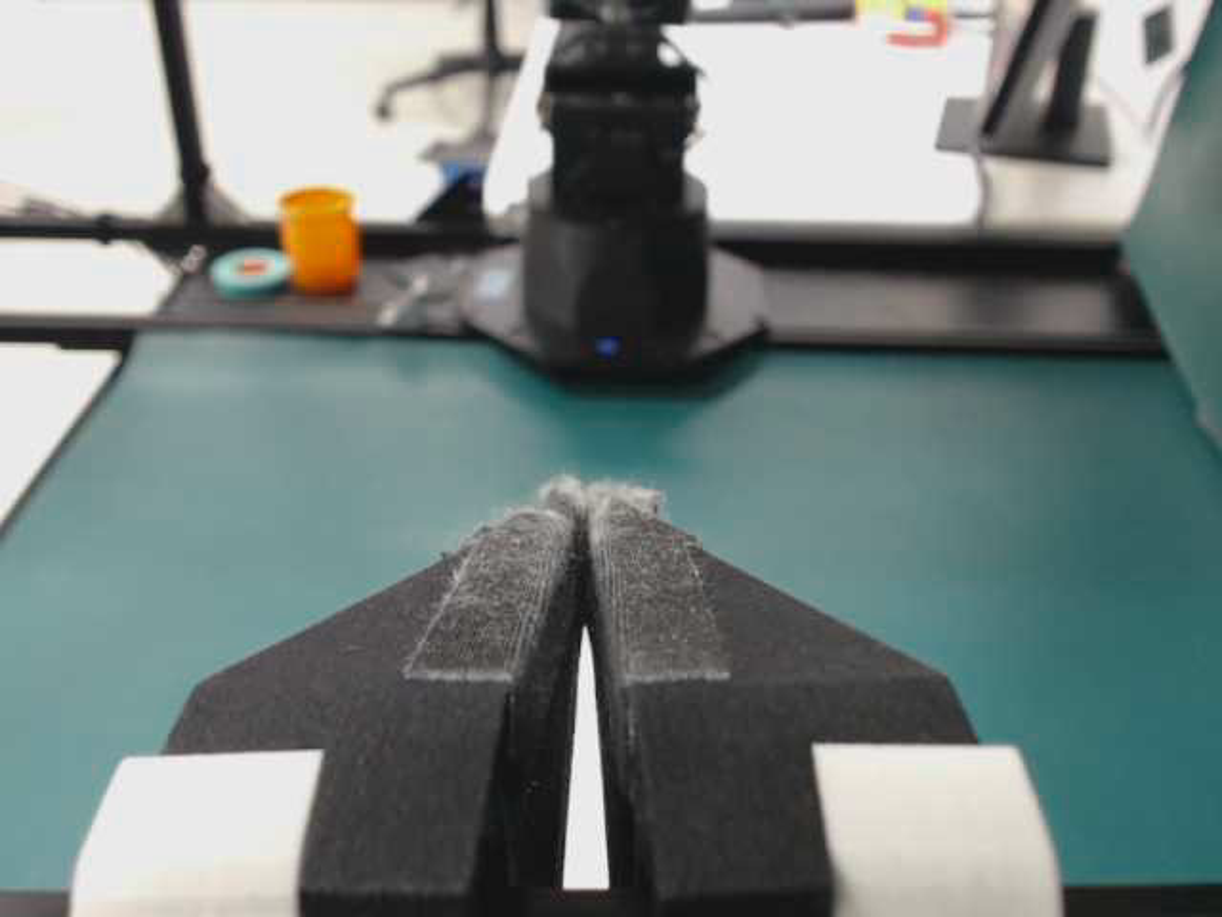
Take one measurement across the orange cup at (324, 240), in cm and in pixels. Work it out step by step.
Physical size ≈ 5.5 cm
Edges: (281, 240), (359, 240)
Size in the image = 359 − 281 = 78 px
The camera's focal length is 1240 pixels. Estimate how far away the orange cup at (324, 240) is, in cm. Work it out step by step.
Distance = focal length × physical size / size in the image = 1240 × 5.5 / 78 = 87.4 cm
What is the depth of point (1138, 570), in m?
0.632
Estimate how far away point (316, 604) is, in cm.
59.4
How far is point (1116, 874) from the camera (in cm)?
46.7
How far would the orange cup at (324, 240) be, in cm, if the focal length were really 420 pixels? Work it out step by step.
Distance = focal length × physical size / size in the image = 420 × 5.5 / 78 = 29.6 cm
